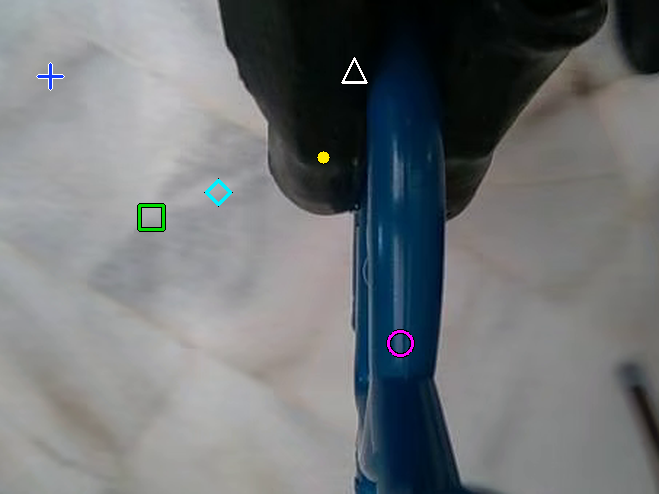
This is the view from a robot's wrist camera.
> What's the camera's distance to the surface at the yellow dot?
0.075 m
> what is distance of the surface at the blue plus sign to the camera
0.632 m
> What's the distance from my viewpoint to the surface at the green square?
0.661 m
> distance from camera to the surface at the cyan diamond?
0.651 m
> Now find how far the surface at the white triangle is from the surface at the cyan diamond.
0.602 m
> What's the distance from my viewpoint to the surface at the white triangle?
0.063 m
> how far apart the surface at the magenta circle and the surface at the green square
0.630 m
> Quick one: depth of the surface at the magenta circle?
0.067 m
